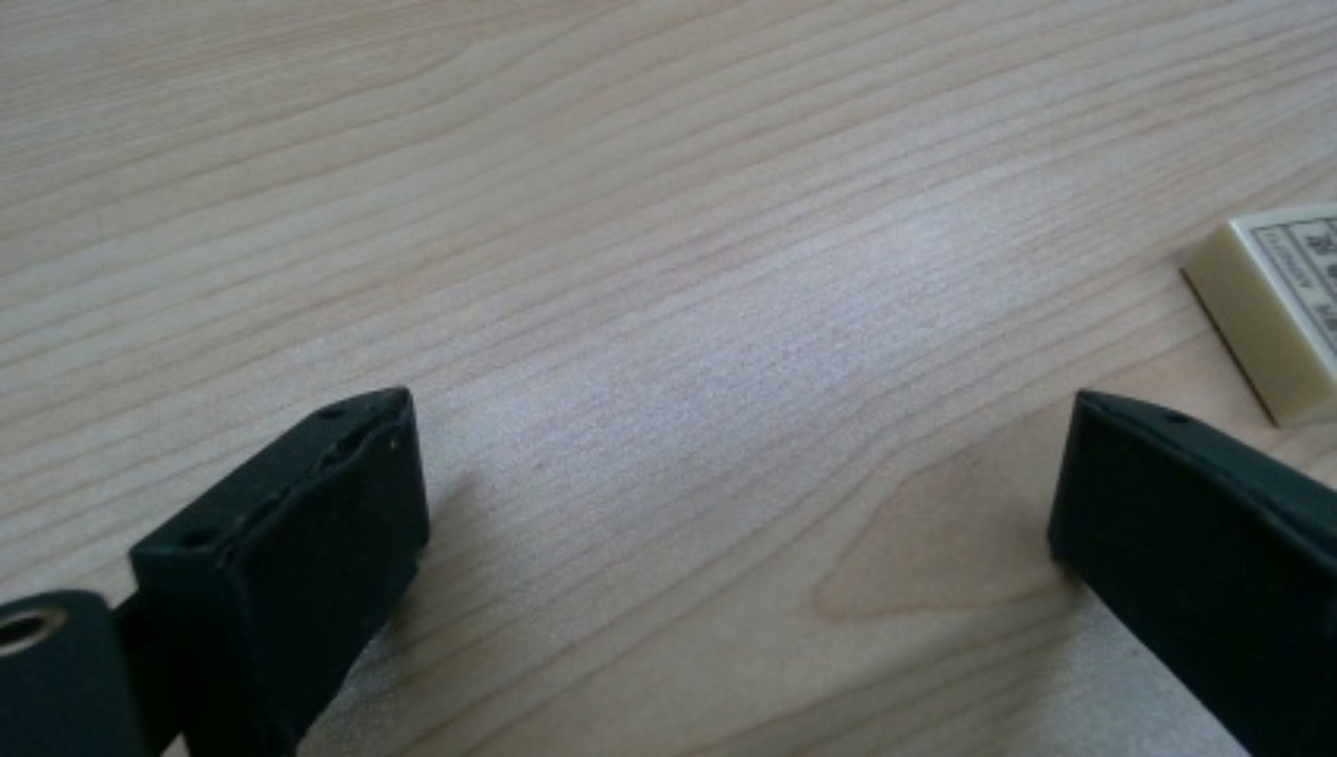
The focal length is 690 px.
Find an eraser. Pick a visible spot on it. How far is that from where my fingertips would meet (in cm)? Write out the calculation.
Where the fingertips would meet: pixel (727, 424), depth: about 11.4 cm
Eraser: pixel (1259, 272), depth: about 10.4 cm
Forward = object depth - fingertip depth = 10.4 - 11.4 = -1.0 cm
Right of the fingertips: about 8.1 cm
Down from the fingertips: about -2.4 cm
Total distance = sqrt(forward^2 + right^2 + down^2) = sqrt((-1.0)^2 + 8.1^2 + (-2.4)^2) = 8.5 cm
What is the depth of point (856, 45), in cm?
14.6
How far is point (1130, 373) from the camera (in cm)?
11.0
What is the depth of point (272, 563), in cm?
6.0
